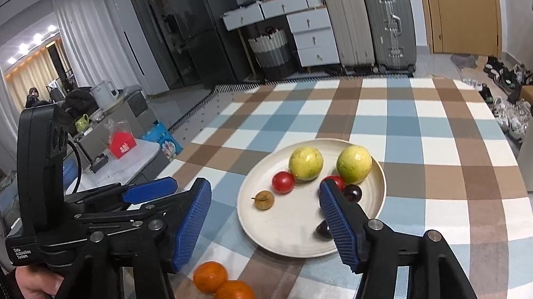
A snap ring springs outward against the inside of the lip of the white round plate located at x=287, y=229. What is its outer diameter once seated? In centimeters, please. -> approx. 19 centimetres
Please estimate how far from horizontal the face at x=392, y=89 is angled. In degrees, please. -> approx. 0 deg
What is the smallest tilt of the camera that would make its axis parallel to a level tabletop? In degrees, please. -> approx. 36 deg
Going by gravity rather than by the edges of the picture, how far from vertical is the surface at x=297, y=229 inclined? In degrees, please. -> approx. 89 deg
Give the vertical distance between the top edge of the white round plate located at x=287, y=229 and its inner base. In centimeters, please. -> approx. 2 centimetres
